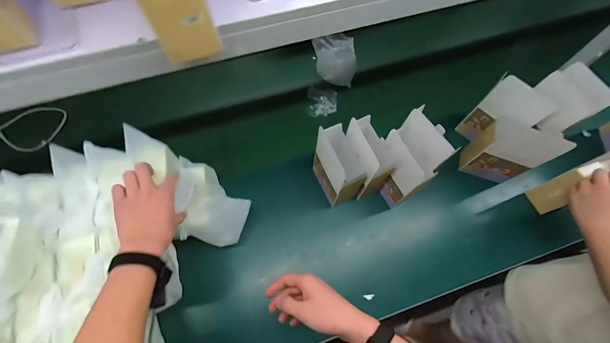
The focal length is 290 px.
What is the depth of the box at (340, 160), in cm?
68.3
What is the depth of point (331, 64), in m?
0.899
